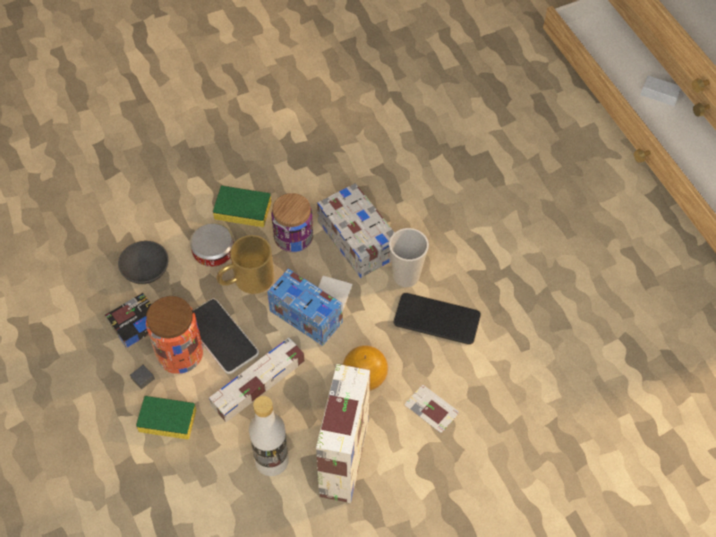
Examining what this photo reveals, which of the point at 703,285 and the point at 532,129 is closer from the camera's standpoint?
the point at 703,285

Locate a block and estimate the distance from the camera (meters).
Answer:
(141, 377), 1.961 meters

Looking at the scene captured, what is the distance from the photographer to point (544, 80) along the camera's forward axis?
2.376m

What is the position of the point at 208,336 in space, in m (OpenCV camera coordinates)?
(-0.281, 0.127, 2.019)

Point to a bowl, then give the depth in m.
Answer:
(143, 262), 2.110 m

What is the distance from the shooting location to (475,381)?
1981 millimetres

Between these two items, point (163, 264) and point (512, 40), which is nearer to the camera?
point (163, 264)

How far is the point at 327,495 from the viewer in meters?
1.845

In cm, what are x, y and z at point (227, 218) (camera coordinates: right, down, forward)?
(-26.2, -10.0, 215.7)

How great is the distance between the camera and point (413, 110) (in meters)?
2.328

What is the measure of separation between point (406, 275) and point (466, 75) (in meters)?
0.578

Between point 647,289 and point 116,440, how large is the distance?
1.045 m

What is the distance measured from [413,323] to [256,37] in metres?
0.822

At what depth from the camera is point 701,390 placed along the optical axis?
1.974 metres

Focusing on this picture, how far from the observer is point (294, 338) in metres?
2.026

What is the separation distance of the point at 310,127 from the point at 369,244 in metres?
0.374

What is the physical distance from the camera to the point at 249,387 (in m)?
1.931

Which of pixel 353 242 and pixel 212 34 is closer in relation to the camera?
pixel 353 242

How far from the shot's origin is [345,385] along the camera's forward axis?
1731mm
